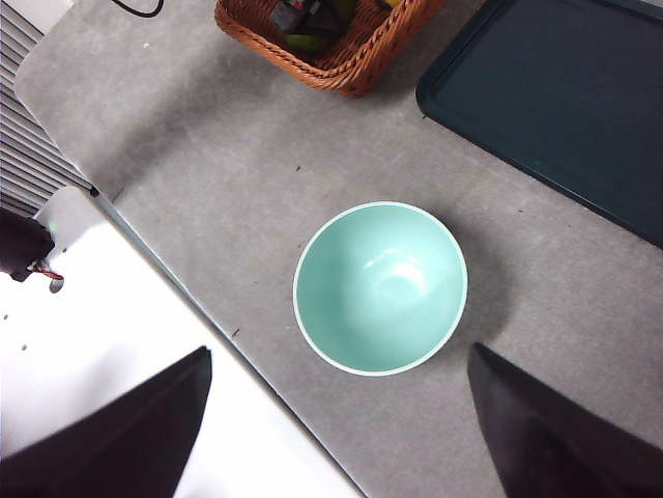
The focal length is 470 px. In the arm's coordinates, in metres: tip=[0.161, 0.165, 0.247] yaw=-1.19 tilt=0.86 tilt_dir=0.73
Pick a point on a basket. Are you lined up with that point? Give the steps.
Basket: pixel (378, 33)
Going straight down, the gripper lands at: (464, 421)
Gap right in the image: about -0.028 m
Gap up in the image: about 0.285 m
Image right, in the arm's axes = (cos(yaw), sin(yaw)) = (cos(-1.19), sin(-1.19)) = (0.372, -0.928)
Image up, in the arm's axes = (-sin(yaw), cos(yaw)) = (0.928, 0.372)
Move = gap right * image right + gap up * image up = -0.028 * (0.372, -0.928) + 0.285 * (0.928, 0.372) = (0.254, 0.132) m
Goal = tip + move = (0.161, 0.165) + (0.254, 0.132) = (0.415, 0.297) m
Distance to move = sqrt(0.254^2 + 0.132^2) = 0.286 m
Lined up (within 0.02 m)? 0.286 >= 0.02, so no
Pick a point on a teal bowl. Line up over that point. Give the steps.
Teal bowl: pixel (380, 289)
Going straight down, the gripper lands at: (464, 421)
Gap right in the image: about -0.053 m
Gap up in the image: about 0.096 m
Image right, in the arm's axes = (cos(yaw), sin(yaw)) = (cos(-1.19), sin(-1.19)) = (0.372, -0.928)
Image up, in the arm's axes = (-sin(yaw), cos(yaw)) = (0.928, 0.372)
Move = gap right * image right + gap up * image up = -0.053 * (0.372, -0.928) + 0.096 * (0.928, 0.372) = (0.069, 0.085) m
Goal = tip + move = (0.161, 0.165) + (0.069, 0.085) = (0.230, 0.250) m
Distance to move = sqrt(0.069^2 + 0.085^2) = 0.109 m
Already lined up (within 0.02 m)? 0.109 >= 0.02, so no
